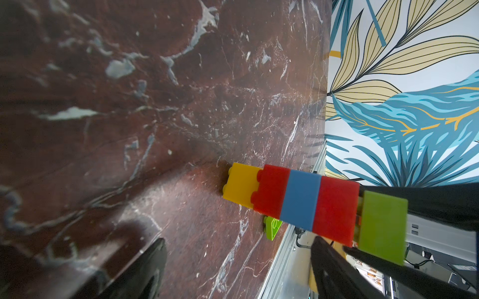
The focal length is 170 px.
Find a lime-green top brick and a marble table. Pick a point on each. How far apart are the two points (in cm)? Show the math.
Lime-green top brick: at (384, 222), depth ~ 9.2 cm
Marble table: at (129, 104), depth ~ 8.5 cm
Offset across the image ~ 14.7 cm
Depth offset = 9.2 - 8.5 = 0.7 cm
Straight-line distance = sqrt(offset across the image**2 + depth offset**2) = sqrt(14.7**2 + 0.7**2) = 14.7 cm
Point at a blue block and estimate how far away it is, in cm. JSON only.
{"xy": [300, 204], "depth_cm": 10.0}
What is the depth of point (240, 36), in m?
0.152
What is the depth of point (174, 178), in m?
0.111
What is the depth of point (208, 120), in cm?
13.1
